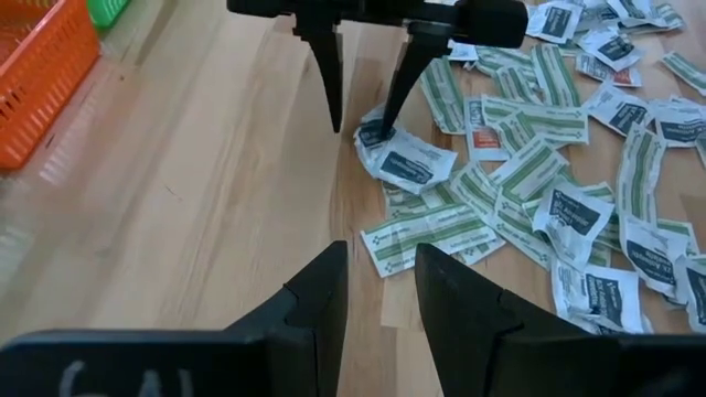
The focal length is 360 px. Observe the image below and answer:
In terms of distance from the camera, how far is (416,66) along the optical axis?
0.785 ft

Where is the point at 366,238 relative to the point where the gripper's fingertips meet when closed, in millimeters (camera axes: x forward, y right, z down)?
(132, -2, 6)

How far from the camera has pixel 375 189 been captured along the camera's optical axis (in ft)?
0.86

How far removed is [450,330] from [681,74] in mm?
426

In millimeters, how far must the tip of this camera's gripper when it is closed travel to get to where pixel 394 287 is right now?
125

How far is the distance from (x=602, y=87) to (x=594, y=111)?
35 mm

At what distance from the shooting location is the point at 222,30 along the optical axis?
0.33 meters

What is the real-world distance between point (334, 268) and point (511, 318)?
0.04 meters

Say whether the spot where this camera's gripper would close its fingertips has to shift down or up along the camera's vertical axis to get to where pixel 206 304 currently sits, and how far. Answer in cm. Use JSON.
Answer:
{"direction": "down", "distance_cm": 4.3}

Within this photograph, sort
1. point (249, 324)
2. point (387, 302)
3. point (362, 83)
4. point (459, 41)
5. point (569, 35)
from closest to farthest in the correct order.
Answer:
point (249, 324)
point (387, 302)
point (459, 41)
point (362, 83)
point (569, 35)

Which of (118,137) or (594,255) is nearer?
(594,255)

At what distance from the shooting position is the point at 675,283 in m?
0.24

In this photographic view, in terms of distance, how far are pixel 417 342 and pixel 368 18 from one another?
210mm

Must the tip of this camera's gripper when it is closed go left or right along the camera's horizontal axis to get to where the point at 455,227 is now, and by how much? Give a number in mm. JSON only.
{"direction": "right", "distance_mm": 59}

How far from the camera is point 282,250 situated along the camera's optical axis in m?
0.23

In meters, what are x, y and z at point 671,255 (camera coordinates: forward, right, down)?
(0.249, 0.222, 0.038)

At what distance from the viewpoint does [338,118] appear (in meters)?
0.27

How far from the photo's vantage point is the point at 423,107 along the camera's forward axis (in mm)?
301

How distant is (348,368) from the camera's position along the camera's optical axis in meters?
0.20

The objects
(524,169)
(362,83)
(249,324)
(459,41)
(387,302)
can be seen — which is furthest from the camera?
(362,83)

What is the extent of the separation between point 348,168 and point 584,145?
197 millimetres

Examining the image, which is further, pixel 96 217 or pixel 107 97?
pixel 107 97

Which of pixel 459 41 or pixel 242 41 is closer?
pixel 459 41

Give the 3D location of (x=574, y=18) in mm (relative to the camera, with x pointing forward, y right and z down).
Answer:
(358, 222, -186)

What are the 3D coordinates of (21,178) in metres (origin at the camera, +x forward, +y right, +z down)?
(0.244, -0.230, -0.016)

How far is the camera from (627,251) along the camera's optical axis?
24.4cm

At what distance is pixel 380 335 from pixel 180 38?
0.999 feet
